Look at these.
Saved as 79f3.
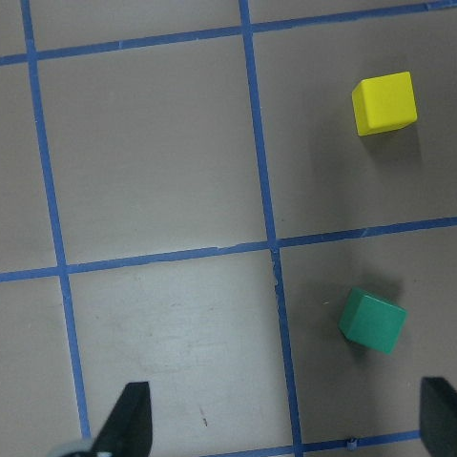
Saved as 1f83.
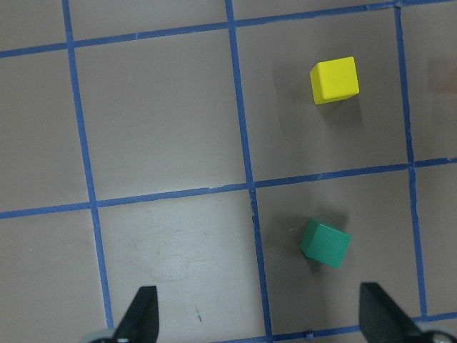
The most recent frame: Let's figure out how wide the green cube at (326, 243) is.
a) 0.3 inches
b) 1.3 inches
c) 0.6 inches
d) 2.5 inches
d
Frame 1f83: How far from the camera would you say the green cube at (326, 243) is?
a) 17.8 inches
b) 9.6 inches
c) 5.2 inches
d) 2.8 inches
a
